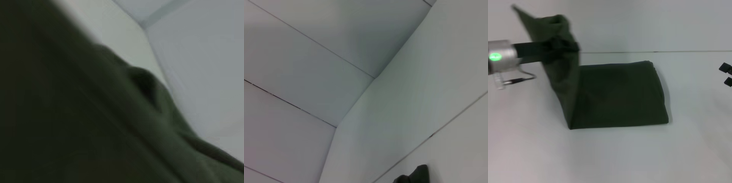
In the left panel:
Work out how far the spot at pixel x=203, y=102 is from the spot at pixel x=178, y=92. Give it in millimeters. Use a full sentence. The segment joining the spot at pixel x=203, y=102 and the spot at pixel x=178, y=92 has a length of 72mm.
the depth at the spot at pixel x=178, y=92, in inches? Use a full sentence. The spot at pixel x=178, y=92 sits 41.6in from the camera.
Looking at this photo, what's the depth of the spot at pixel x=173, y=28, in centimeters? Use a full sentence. The z-distance from the camera to the spot at pixel x=173, y=28 is 112.3cm.
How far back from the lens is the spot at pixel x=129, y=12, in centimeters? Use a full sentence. Measured from the camera, the spot at pixel x=129, y=12 is 113.2cm away.
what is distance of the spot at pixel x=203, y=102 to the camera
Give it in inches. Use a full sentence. The spot at pixel x=203, y=102 has a depth from the camera of 39.9in.
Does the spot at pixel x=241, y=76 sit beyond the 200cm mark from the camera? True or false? false
